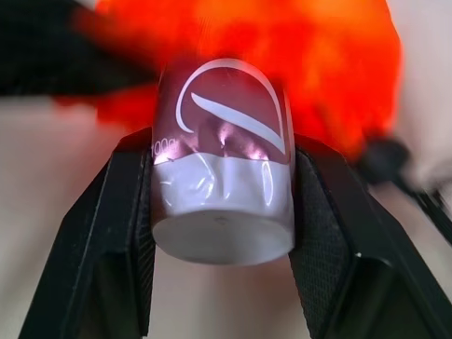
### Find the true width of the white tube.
0.029 metres

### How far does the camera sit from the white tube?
0.066 metres

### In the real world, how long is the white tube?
0.044 metres

